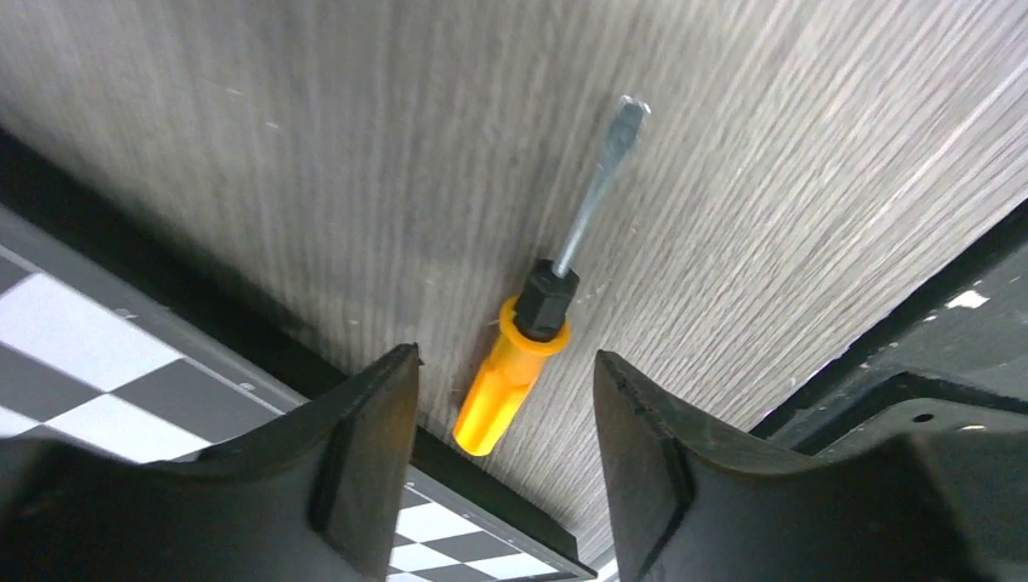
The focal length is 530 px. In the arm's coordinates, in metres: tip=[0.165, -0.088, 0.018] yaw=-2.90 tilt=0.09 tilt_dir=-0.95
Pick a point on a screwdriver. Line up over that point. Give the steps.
Screwdriver: pixel (534, 338)
Going straight down, the gripper lands at: (504, 357)
Error right in the picture: about 0.008 m
Error up in the picture: about 0.012 m
Picture right, in the arm's axes = (cos(yaw), sin(yaw)) = (cos(-2.90), sin(-2.90)) = (-0.971, -0.239)
Picture up, in the arm's axes = (-sin(yaw), cos(yaw)) = (0.239, -0.971)
Move = error right * picture right + error up * picture up = 0.008 * (-0.971, -0.239) + 0.012 * (0.239, -0.971) = (-0.005, -0.014) m
Target = tip + move = (0.165, -0.088) + (-0.005, -0.014) = (0.160, -0.102) m
Distance to move = sqrt((-0.005)^2 + (-0.014)^2) = 0.015 m
Already lined up (within 0.02 m)? 0.015 < 0.02, so yes
